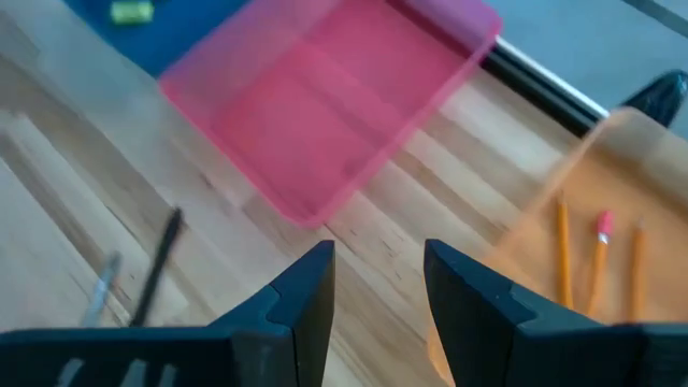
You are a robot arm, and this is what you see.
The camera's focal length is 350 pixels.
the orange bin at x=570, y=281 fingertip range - 27 cm
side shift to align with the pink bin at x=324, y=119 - 4 cm left
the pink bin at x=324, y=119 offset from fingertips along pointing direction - 26 cm
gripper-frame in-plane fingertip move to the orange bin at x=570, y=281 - 18 cm right, then 12 cm down
